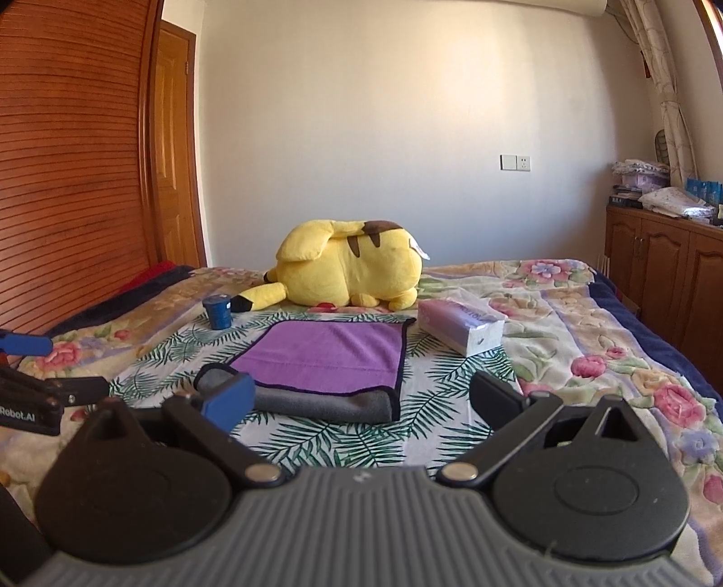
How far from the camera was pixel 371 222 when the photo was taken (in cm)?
86.1

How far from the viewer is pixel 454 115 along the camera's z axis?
1.560m

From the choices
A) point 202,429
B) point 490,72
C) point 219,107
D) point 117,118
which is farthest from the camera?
point 219,107

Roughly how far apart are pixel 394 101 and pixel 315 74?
49.8 centimetres

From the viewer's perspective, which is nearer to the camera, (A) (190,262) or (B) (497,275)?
(B) (497,275)

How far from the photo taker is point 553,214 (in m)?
1.612

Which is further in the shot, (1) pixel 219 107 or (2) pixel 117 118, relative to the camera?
(1) pixel 219 107

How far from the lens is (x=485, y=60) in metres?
1.412

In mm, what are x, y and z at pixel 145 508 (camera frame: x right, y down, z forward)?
(-37, 36, 39)

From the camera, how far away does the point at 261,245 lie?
201.1cm

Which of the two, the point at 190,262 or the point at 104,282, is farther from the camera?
the point at 190,262

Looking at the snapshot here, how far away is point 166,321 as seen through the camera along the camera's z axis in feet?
2.471

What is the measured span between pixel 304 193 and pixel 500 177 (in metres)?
1.106

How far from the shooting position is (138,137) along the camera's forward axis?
86.3 centimetres

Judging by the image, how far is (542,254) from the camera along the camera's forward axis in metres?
1.696

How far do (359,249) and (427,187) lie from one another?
3.443 ft

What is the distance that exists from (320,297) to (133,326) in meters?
0.501

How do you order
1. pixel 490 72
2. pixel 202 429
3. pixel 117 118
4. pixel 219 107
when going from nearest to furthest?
pixel 202 429 → pixel 117 118 → pixel 490 72 → pixel 219 107

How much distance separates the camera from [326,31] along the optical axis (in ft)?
4.903

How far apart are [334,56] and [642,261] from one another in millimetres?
1963

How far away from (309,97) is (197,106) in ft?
2.699

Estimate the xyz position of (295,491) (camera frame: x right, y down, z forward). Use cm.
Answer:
(-1.2, 3.4, 5.1)

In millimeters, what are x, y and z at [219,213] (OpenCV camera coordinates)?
(-947, -546, 1991)
